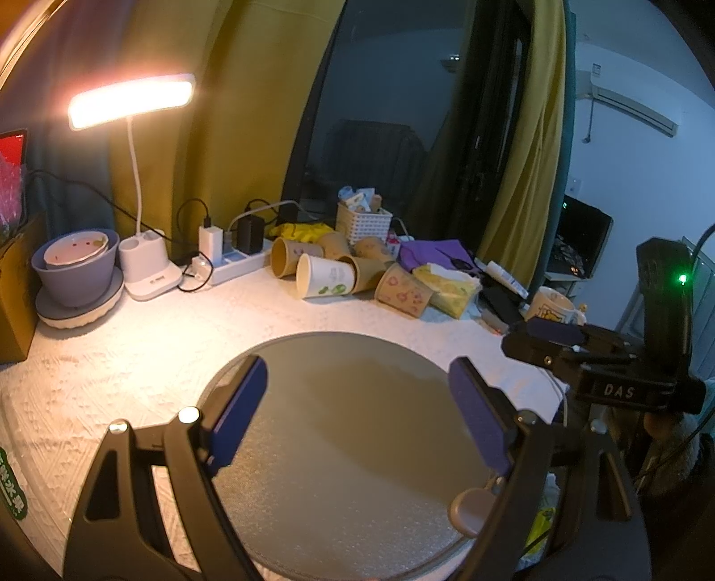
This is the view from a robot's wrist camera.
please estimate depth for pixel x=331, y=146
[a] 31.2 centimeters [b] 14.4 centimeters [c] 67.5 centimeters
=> c
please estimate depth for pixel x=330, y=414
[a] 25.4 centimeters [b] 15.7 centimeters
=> a
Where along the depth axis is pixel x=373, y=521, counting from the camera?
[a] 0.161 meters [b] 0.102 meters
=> a
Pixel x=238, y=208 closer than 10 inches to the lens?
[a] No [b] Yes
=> a
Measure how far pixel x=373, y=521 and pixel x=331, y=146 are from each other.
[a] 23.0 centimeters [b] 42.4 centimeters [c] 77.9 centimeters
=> c
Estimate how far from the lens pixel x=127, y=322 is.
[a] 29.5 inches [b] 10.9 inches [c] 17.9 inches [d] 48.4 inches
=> b
